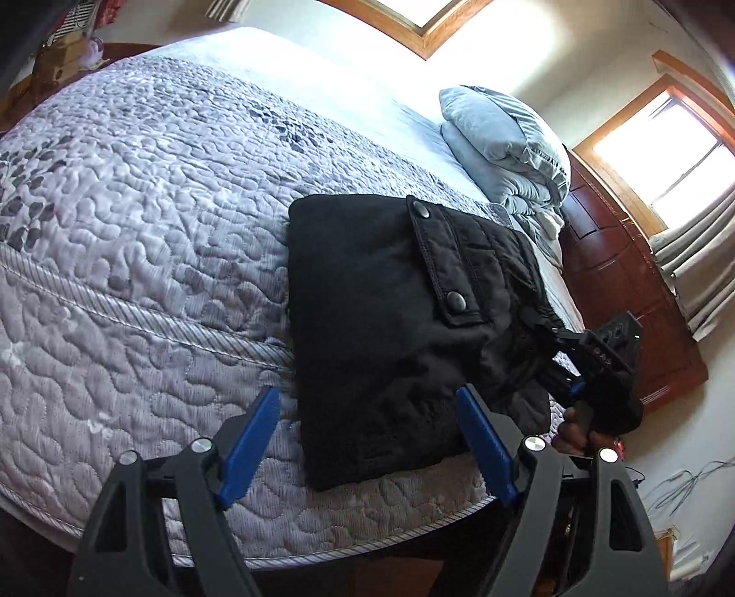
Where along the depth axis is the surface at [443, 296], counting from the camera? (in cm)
20 centimetres
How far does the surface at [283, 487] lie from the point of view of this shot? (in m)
0.14 metres
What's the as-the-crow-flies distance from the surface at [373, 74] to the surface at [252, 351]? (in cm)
184 centimetres
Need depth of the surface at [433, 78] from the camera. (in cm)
131 centimetres
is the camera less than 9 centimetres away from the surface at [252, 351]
no
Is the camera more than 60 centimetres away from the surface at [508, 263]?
no
